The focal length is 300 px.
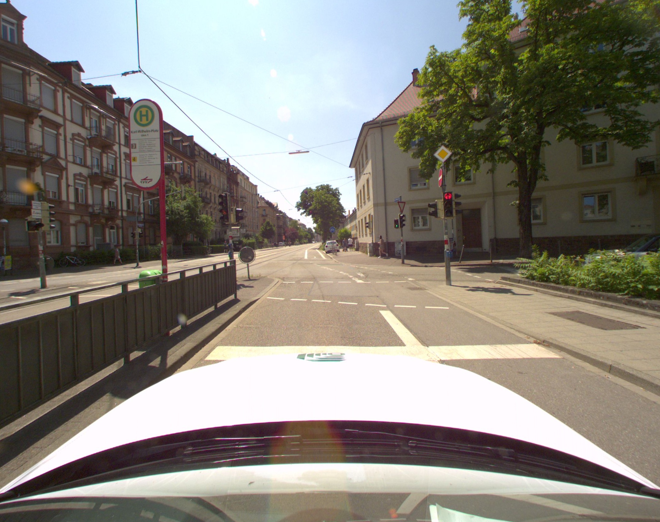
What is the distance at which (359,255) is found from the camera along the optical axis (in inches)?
1053

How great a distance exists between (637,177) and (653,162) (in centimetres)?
86

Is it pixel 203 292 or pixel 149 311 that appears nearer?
pixel 149 311

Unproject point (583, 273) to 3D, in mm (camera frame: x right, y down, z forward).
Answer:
(5951, 275, 7307)

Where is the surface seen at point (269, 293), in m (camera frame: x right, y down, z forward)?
(-1.83, 0.95, 8.93)

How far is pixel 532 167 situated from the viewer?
1558 cm

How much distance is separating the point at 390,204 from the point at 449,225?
177 inches

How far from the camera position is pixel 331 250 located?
117ft

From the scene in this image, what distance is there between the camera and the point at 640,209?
16334 millimetres

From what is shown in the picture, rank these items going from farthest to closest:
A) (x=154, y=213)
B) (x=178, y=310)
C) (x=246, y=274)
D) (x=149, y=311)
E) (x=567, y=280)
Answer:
(x=154, y=213), (x=246, y=274), (x=567, y=280), (x=178, y=310), (x=149, y=311)

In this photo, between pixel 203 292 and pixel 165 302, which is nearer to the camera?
pixel 165 302

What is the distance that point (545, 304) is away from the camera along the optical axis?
22.0 ft

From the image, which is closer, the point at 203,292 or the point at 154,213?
the point at 203,292

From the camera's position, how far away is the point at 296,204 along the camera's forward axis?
199 feet

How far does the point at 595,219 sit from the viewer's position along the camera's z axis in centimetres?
1760

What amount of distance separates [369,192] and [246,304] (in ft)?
63.5

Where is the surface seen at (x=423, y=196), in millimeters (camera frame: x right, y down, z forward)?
(6822, -4755, 21956)

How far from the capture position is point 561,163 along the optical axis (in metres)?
18.0

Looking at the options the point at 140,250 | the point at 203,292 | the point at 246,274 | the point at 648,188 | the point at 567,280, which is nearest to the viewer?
the point at 203,292

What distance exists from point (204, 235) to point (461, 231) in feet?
98.3

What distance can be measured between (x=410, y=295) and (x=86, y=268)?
25945 mm

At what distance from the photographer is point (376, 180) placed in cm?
2301

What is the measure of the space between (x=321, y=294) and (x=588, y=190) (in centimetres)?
1814
